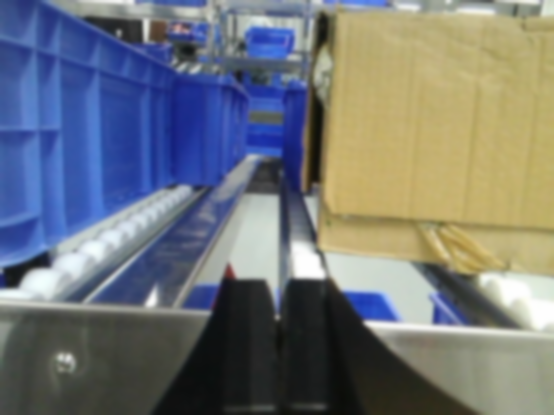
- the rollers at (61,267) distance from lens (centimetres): 31
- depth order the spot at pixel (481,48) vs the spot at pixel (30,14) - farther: spot at pixel (481,48)
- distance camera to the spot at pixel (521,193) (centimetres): 33
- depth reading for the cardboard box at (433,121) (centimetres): 33
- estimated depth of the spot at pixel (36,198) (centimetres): 29
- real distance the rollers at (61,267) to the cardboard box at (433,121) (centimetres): 29
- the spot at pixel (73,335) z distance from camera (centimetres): 20
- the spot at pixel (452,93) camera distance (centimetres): 33
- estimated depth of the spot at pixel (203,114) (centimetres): 63
